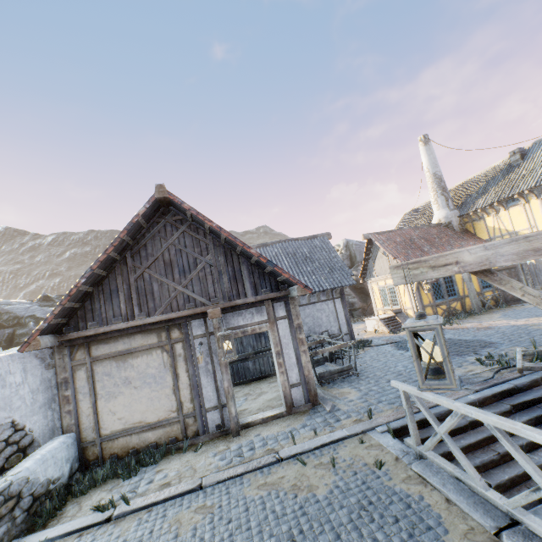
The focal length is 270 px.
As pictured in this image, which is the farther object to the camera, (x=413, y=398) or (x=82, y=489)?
(x=82, y=489)

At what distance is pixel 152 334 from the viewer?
260 inches

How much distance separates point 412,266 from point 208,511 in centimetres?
462

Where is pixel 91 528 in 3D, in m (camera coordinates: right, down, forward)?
(-2.84, 4.05, 4.27)

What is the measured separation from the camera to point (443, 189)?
18.3 meters

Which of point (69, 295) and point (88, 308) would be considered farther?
point (88, 308)

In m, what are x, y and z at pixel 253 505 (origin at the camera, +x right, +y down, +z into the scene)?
(-0.26, 3.50, 4.05)

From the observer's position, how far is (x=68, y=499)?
205 inches

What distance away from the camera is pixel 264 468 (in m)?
4.89

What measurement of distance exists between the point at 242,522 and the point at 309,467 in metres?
1.38

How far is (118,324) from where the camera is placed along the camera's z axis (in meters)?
6.20

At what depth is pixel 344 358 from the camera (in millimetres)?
11297

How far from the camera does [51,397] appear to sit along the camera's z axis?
6102mm

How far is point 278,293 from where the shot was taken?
278 inches

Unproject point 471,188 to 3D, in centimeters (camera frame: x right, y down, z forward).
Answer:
(1382, -570, 1870)

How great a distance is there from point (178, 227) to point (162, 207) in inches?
24.9

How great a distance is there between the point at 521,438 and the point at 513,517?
309 cm

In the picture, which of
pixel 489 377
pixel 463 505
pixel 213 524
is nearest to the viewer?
pixel 463 505

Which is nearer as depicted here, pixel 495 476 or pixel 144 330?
pixel 495 476

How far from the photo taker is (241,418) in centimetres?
694

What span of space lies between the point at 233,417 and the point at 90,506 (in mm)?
2902

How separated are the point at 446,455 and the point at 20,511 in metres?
7.35

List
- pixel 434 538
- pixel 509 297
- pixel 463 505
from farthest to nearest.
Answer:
pixel 509 297, pixel 463 505, pixel 434 538
